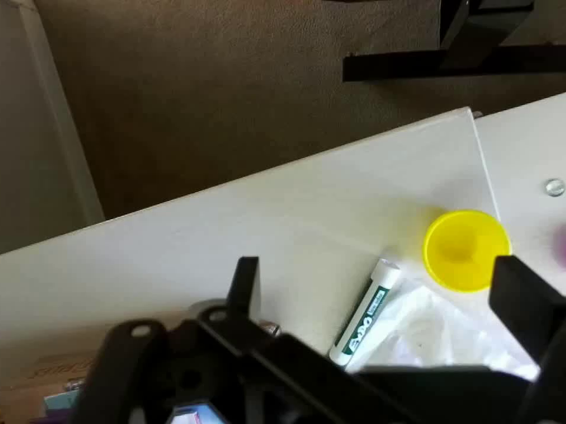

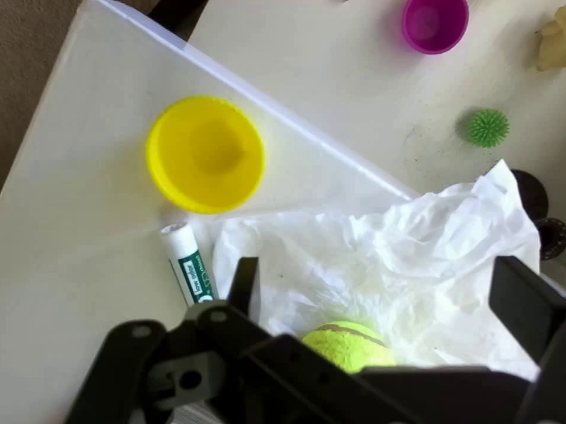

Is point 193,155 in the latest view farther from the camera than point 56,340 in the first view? no
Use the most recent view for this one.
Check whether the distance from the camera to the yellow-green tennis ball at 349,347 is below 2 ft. yes
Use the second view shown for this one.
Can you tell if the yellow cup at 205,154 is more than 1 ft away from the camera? no
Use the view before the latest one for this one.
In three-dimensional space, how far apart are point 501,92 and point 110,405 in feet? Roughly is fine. 5
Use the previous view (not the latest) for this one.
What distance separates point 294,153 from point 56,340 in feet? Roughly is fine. 3
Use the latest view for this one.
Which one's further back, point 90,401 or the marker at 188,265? marker at 188,265
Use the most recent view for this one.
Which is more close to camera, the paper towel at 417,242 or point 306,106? paper towel at 417,242
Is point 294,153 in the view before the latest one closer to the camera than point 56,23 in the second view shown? no
